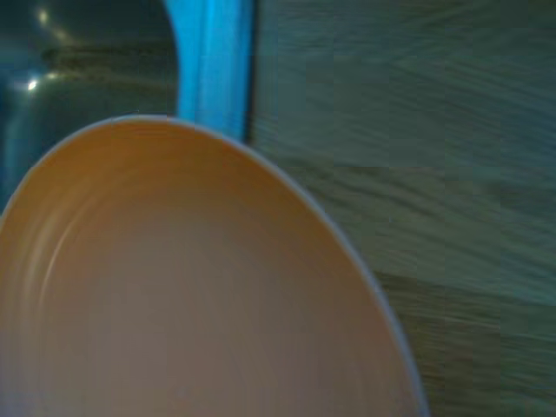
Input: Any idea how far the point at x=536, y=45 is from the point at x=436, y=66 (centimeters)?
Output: 4.3 centimeters.
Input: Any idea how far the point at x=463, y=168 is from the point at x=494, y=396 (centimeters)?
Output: 10.4 centimeters.
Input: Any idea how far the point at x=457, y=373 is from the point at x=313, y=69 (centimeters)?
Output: 16.6 centimeters.
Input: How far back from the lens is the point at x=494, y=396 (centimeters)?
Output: 23.5 centimeters.
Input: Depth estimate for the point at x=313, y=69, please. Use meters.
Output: 0.273 meters.
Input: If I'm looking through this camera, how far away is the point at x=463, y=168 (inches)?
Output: 9.5 inches.
